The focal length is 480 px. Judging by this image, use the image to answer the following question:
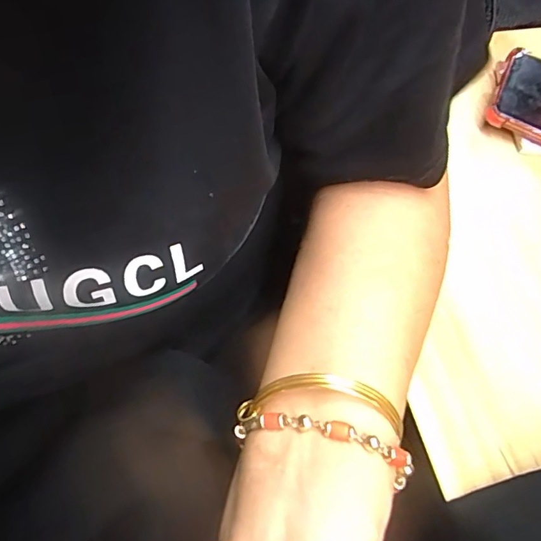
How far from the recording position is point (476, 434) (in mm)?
279

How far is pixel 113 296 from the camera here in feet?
0.65

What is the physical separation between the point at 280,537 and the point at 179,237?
112 millimetres

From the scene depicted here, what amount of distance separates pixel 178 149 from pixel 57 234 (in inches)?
2.19

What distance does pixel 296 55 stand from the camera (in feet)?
0.57

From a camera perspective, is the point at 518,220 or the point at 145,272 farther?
the point at 518,220

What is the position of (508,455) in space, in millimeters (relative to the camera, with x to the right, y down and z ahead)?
(129, 100, 273)

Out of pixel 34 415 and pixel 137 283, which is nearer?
pixel 137 283

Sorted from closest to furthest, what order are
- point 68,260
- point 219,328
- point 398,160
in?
1. point 68,260
2. point 398,160
3. point 219,328

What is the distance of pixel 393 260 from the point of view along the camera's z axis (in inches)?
9.07

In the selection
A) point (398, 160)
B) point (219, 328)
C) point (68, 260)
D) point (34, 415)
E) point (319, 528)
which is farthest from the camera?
point (219, 328)

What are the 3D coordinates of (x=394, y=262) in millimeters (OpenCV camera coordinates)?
(58, -4, 230)

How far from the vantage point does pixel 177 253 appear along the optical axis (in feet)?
0.65

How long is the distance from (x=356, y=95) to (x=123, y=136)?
94 millimetres

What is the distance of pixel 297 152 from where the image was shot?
0.22 m

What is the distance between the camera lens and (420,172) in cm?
23.5

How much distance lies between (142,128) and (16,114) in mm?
39

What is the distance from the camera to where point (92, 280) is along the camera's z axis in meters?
0.19

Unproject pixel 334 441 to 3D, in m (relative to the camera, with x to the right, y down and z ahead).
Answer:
(0.022, 0.060, 0.173)

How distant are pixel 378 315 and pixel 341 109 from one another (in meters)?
0.09

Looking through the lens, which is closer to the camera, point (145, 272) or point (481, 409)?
point (145, 272)

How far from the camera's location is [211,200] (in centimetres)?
18.9

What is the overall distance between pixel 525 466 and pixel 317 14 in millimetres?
252
